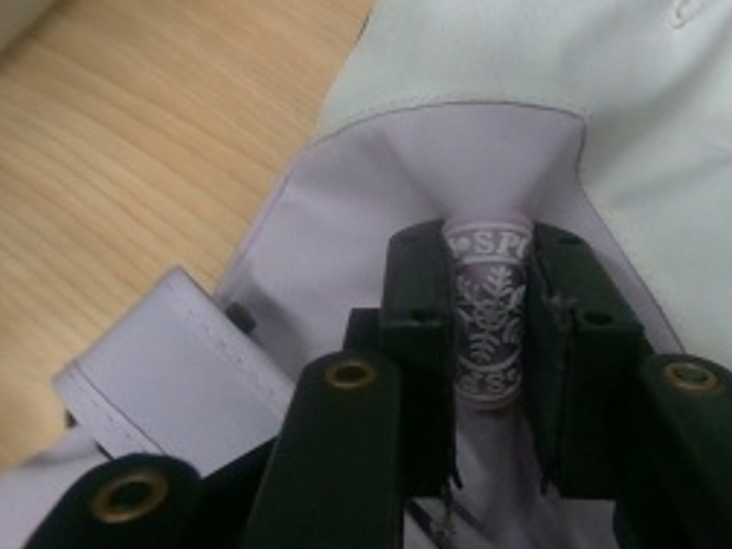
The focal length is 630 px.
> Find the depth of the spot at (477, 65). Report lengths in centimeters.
9.4 centimeters
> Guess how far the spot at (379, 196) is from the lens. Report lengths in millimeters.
104 millimeters
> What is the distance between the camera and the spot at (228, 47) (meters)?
0.220 meters
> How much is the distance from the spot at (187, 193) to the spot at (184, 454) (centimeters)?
13.2 centimeters
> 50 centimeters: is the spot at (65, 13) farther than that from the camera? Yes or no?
No
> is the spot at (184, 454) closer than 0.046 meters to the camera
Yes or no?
No
